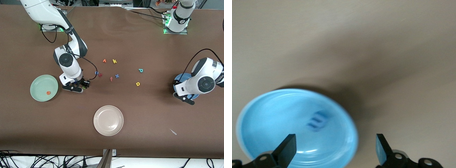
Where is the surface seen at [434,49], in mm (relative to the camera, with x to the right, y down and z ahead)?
(133, -54, 200)

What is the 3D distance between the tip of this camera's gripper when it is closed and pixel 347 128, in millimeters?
73

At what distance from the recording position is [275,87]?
22.0cm

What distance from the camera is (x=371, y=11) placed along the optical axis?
0.594 feet

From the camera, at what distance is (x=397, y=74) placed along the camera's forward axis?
0.702ft

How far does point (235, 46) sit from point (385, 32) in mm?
218

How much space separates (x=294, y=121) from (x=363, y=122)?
0.402 feet

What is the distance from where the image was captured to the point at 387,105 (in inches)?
9.26

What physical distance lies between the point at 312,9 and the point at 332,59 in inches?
2.86

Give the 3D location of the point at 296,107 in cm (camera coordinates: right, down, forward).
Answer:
(-8.1, 3.8, 22.7)

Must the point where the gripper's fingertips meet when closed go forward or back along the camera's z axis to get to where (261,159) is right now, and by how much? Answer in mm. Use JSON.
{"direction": "back", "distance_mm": 64}

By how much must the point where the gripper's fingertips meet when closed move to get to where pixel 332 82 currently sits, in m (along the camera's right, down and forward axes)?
(-0.010, -0.067, 0.054)

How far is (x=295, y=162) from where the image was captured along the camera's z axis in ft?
0.877

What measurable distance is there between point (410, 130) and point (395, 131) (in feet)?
0.096

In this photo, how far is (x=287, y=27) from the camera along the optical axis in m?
0.187

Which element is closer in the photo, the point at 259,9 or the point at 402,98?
the point at 259,9

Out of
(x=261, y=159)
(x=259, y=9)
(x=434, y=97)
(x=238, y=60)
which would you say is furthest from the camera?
(x=434, y=97)

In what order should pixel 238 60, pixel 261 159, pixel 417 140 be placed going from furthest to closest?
pixel 417 140, pixel 238 60, pixel 261 159

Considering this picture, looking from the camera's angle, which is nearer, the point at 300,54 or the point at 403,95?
the point at 300,54

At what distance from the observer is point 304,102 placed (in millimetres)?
222

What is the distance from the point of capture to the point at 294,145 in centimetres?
14.4

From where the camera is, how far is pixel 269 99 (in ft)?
0.693

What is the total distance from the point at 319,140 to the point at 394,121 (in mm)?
144

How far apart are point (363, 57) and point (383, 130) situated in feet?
0.468

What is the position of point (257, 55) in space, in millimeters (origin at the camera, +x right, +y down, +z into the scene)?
(-131, -45, 201)

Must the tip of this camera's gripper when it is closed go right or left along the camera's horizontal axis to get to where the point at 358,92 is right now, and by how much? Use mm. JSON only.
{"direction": "right", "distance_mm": 32}

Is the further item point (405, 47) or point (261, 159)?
point (405, 47)
